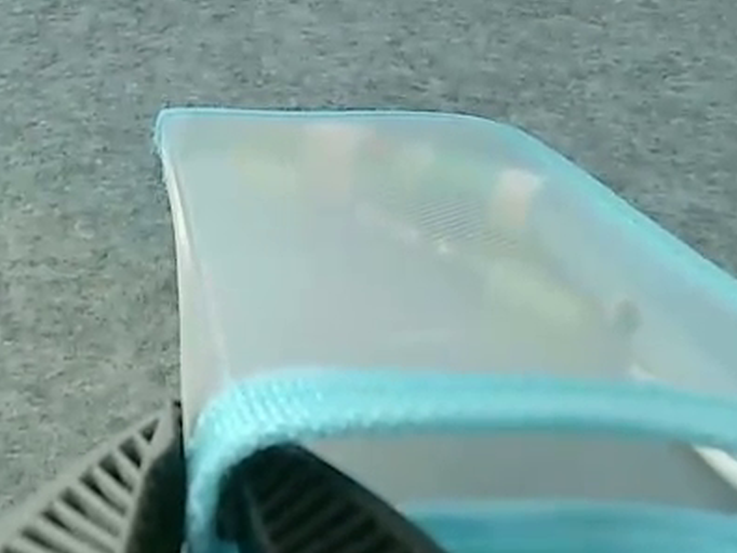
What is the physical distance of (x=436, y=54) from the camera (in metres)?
0.319

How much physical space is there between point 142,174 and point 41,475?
0.108 meters

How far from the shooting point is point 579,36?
0.329 m

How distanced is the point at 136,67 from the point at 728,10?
0.227 m

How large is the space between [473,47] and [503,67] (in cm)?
1.5

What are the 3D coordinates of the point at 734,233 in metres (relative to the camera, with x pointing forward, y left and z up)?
(0.270, -0.111, 0.013)

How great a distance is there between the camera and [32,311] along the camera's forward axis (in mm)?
237

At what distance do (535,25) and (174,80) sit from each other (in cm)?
13.9

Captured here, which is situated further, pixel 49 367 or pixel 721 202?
pixel 721 202

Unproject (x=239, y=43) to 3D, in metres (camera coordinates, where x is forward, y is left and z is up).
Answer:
(0.317, 0.049, 0.088)

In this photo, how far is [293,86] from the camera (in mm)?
303

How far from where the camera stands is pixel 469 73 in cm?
31.3

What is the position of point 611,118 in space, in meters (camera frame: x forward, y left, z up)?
(0.302, -0.083, 0.054)

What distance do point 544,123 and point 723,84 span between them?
2.71 inches

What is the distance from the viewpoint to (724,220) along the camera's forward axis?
27.4 cm

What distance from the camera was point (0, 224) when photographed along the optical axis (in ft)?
0.841

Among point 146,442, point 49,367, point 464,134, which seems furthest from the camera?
point 464,134

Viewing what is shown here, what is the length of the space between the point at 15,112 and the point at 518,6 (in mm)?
195

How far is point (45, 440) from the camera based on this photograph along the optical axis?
0.212m

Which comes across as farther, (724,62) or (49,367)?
(724,62)

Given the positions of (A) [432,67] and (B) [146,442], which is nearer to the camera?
(B) [146,442]

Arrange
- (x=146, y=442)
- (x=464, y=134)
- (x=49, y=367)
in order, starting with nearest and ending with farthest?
(x=146, y=442) → (x=49, y=367) → (x=464, y=134)

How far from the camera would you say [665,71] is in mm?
318
